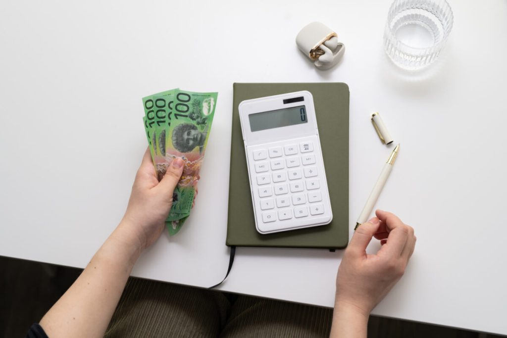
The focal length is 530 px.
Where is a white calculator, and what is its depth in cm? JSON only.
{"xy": [285, 163], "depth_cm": 66.5}
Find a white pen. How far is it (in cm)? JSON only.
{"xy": [377, 188], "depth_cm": 65.4}
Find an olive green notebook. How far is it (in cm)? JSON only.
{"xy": [332, 164], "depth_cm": 66.8}
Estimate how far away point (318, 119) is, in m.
0.684
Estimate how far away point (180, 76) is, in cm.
72.7
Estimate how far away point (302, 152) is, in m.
0.666
